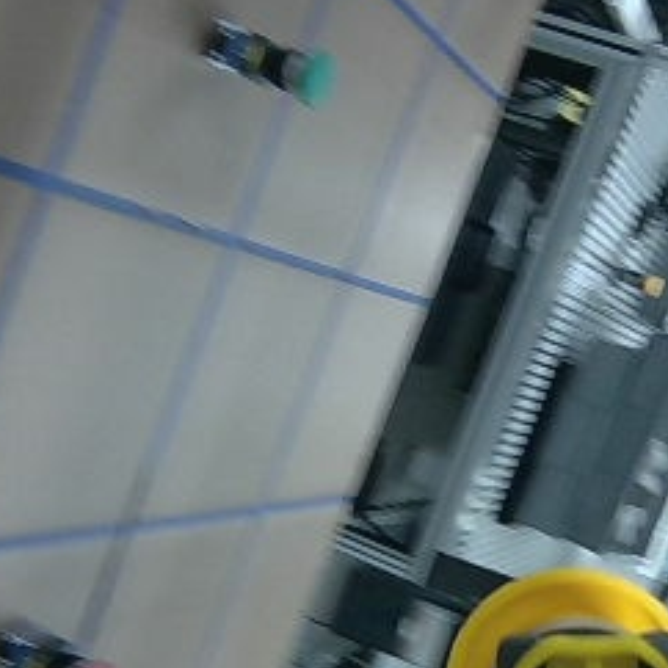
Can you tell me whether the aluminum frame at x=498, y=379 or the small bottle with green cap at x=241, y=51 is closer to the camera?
small bottle with green cap
